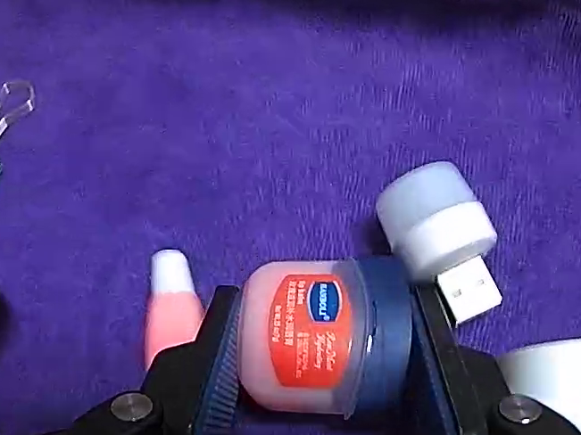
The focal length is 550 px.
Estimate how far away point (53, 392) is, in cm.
12.3
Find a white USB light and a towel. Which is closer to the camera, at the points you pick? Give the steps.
White USB light: at (436, 232), depth ~ 11.6 cm
Towel: at (316, 58), depth ~ 16.9 cm
Compare the depths: 11.6 < 16.9
Closer to the camera: white USB light
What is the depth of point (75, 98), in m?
0.169
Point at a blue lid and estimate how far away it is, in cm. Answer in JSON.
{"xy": [385, 338], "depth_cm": 10.5}
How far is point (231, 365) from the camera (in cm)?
10.4
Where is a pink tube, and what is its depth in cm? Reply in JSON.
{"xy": [173, 316], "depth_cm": 12.0}
